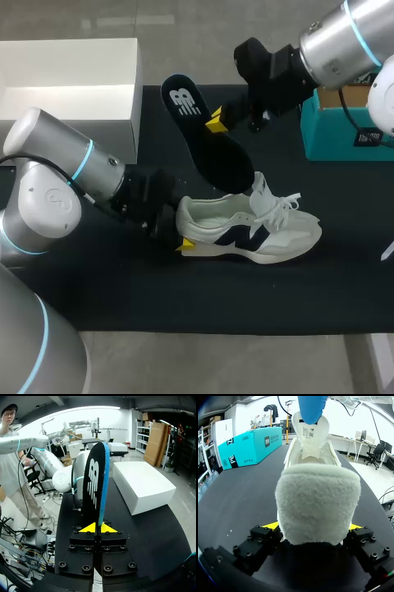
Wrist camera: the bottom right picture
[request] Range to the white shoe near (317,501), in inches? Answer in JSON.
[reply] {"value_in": 2.0}
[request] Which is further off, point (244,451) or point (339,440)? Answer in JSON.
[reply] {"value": "point (339,440)"}
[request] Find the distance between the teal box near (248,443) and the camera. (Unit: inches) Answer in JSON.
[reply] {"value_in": 10.6}
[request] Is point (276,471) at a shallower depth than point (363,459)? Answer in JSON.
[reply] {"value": true}
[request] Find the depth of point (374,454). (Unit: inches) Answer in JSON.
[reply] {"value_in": 65.8}
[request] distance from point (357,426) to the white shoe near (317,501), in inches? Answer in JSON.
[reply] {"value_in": 147.8}
